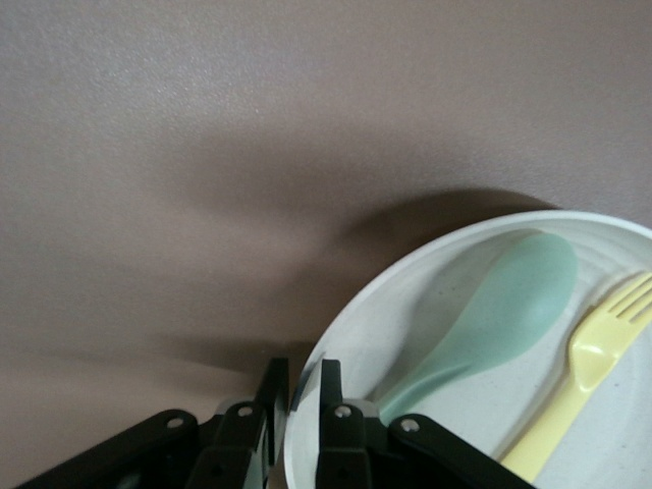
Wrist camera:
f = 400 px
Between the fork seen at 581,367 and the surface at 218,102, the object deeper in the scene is the fork seen at 581,367.
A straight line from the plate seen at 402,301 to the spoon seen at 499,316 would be 3.9 cm long.
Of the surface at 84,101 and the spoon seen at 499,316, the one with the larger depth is the spoon seen at 499,316.
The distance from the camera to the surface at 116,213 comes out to 14.9 cm.
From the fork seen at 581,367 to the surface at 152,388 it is 18.8 cm.
